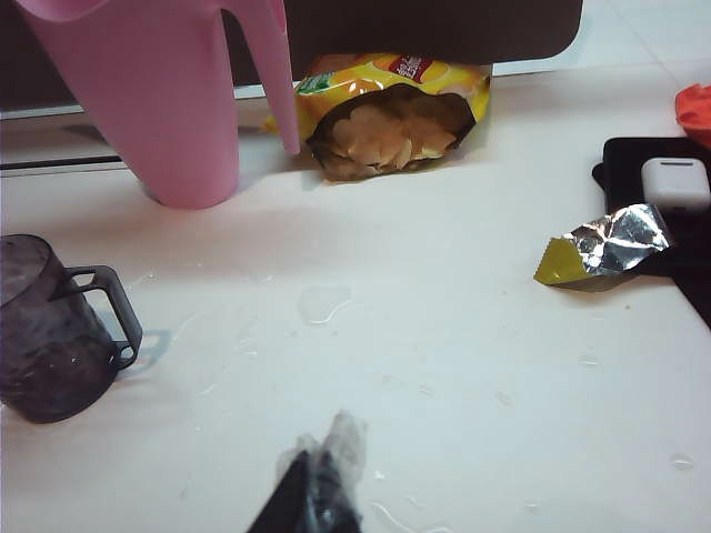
The cup is the target. Which way does the foil wrapper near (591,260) have to move in the image to reach it, right or left?
left

Should the cup go down or up in the frame in order to reach the foil wrapper?
up

Is the width of the foil wrapper smaller than 3 cm? Reply YES or NO.
NO

